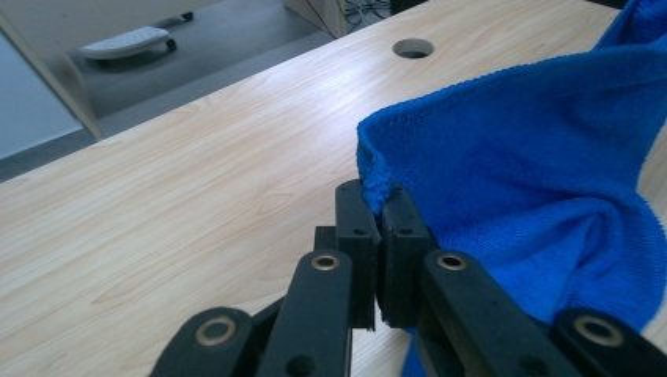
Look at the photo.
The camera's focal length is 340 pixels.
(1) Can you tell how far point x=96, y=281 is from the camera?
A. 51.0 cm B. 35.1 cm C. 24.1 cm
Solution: C
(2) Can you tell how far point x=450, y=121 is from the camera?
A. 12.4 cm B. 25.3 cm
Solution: A
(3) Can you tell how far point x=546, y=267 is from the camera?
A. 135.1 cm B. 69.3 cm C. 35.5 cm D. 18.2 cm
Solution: D
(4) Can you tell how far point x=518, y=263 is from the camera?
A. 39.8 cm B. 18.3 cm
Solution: B
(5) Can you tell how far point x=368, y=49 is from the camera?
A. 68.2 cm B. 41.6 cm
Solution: B
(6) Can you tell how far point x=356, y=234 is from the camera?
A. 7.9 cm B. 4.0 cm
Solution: A
